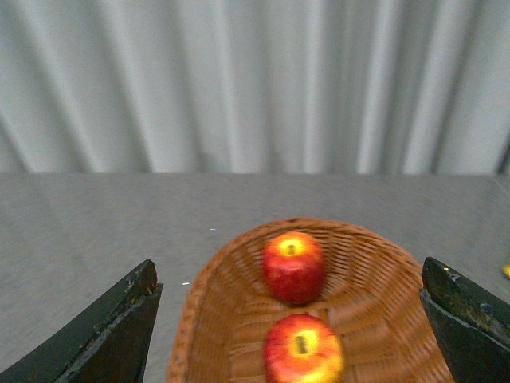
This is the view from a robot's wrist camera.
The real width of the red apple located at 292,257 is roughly 6.3 centimetres.
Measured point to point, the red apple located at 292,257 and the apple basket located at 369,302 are 10.6 centimetres apart.
